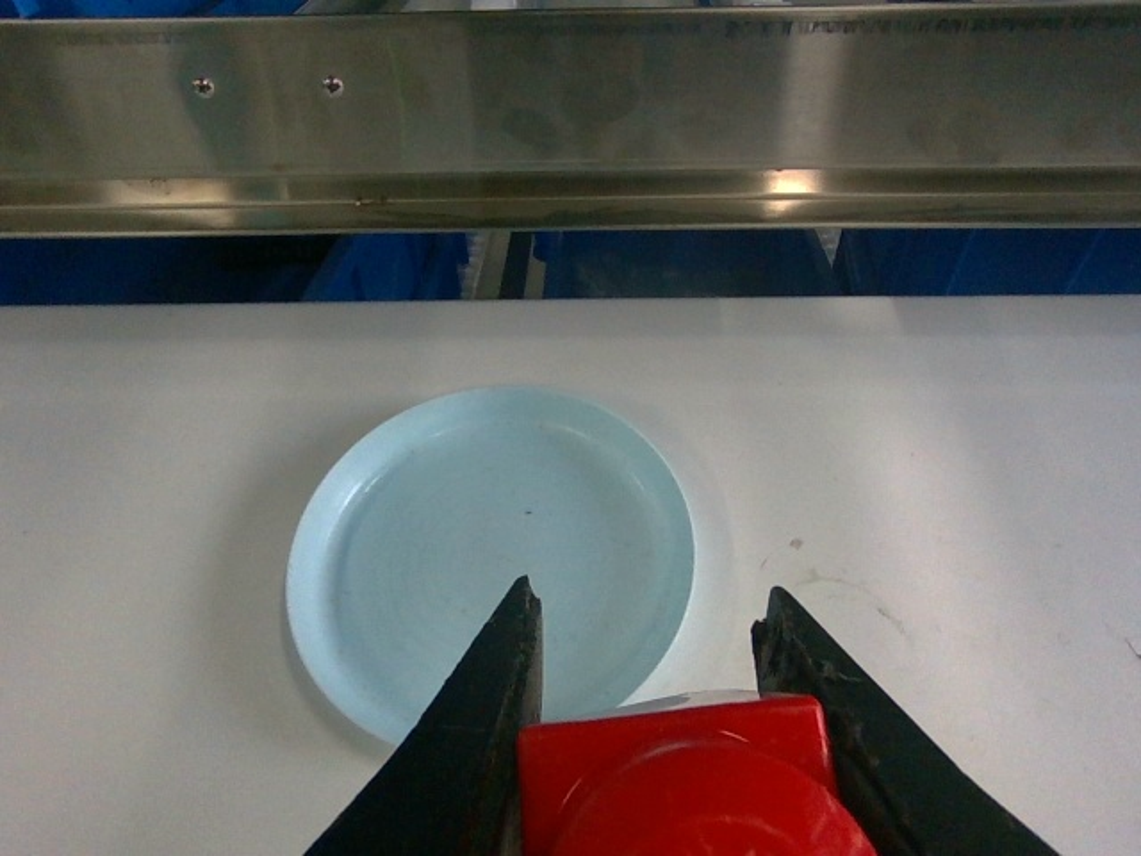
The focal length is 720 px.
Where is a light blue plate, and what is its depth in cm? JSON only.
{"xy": [482, 537], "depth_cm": 34.7}
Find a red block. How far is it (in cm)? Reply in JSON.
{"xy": [689, 785], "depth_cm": 6.3}
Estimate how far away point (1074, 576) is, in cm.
33.5
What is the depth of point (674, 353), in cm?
42.6
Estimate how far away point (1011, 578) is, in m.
0.334
